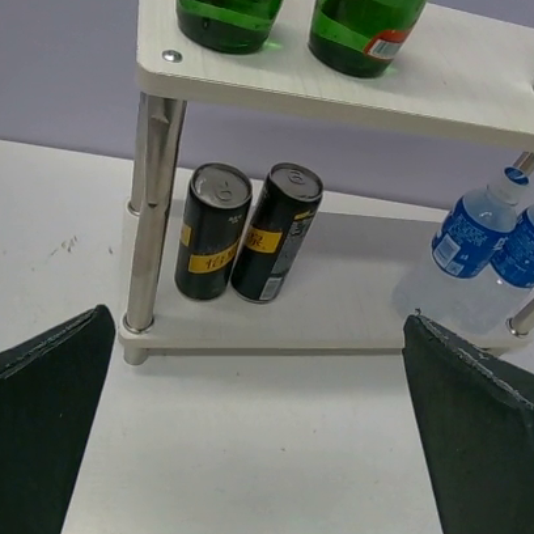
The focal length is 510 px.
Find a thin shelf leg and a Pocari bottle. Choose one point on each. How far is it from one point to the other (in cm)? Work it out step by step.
Thin shelf leg: pixel (161, 117), depth ≈ 32.2 cm
Pocari bottle: pixel (475, 228), depth ≈ 48.9 cm
Gap across the image ≈ 26.9 cm
Depth gap = 48.9 − 32.2 = 16.7 cm
Straight-line distance = √(gap across the image² + depth gap²) = √(26.9² + 16.7²) = 31.7 cm
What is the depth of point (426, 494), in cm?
53.9
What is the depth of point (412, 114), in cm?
33.5
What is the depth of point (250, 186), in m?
0.455
